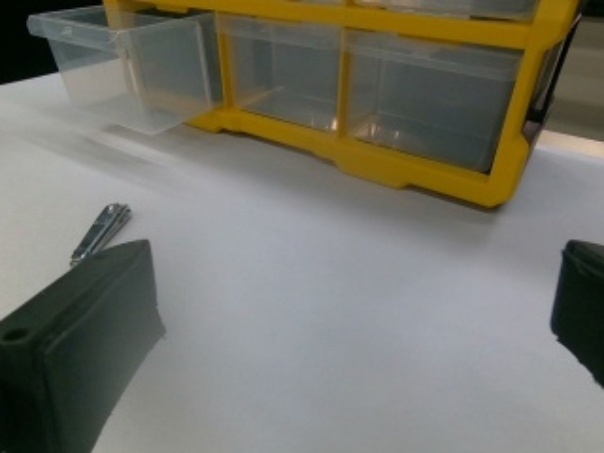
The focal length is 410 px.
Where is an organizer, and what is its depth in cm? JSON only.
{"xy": [401, 87], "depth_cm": 28.6}
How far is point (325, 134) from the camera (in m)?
0.331
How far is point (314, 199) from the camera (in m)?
0.296
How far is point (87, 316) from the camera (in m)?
0.065
